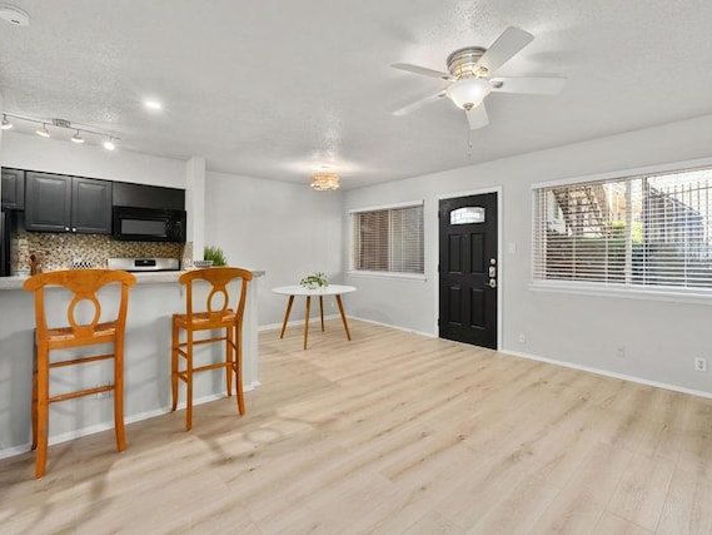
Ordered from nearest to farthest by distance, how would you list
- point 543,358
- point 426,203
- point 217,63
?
point 217,63 < point 543,358 < point 426,203

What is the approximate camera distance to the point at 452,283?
5.04 meters

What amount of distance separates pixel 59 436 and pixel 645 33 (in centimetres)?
418

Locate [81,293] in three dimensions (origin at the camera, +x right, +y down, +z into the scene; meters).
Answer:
(-1.53, 0.15, 2.13)

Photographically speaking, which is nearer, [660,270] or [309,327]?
[660,270]

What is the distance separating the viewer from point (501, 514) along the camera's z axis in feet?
5.57

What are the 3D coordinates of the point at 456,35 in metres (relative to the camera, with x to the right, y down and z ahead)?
(0.55, -1.26, 1.98)

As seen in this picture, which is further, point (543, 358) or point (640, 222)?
point (543, 358)

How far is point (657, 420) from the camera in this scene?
2.59 metres

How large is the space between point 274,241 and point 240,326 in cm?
330

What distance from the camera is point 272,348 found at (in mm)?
4652

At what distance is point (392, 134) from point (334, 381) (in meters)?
2.48

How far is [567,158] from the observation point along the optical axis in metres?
3.84

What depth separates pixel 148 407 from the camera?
2.78 meters

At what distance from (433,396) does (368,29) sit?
8.78 ft

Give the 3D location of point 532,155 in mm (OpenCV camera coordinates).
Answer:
(2023, -1273, 4120)

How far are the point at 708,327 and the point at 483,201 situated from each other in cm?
252

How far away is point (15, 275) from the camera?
409cm

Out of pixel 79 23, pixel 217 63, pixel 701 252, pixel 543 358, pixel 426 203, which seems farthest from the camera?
pixel 426 203

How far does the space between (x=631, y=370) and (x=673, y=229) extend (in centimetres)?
136

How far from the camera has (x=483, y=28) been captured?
6.26ft

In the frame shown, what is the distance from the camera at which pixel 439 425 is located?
2.57 metres

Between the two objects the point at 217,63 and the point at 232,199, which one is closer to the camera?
the point at 217,63
